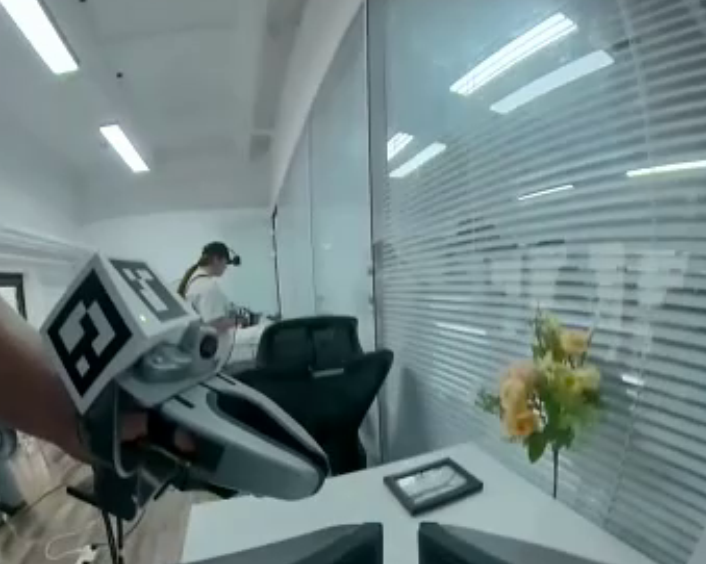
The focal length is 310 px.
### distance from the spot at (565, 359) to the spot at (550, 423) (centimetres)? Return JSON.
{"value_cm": 9.7}

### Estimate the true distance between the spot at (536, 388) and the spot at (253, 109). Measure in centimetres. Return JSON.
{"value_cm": 481.2}

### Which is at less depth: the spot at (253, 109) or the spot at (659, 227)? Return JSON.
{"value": "spot at (659, 227)"}

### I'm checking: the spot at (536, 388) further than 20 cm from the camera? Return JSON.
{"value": true}

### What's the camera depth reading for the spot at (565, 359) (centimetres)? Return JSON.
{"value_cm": 37.0}

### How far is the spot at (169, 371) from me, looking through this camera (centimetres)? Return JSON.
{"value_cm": 17.9}

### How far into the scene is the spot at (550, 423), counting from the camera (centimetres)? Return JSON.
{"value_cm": 32.8}

